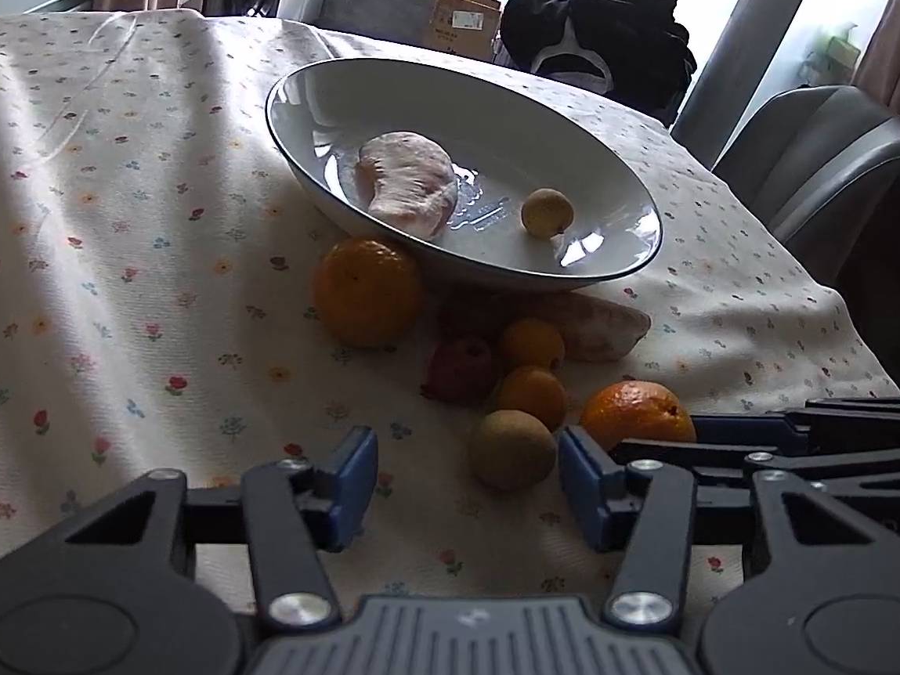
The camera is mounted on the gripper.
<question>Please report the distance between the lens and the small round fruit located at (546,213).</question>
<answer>The depth is 291 mm.</answer>
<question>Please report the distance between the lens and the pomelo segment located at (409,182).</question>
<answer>The depth is 265 mm.</answer>
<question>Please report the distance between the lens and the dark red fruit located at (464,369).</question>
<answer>The depth is 200 mm.</answer>
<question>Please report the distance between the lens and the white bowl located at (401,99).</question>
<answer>The depth is 336 mm.</answer>
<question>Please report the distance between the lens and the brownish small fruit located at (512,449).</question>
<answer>The depth is 175 mm.</answer>
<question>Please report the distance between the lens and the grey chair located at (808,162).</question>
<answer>The depth is 1055 mm.</answer>
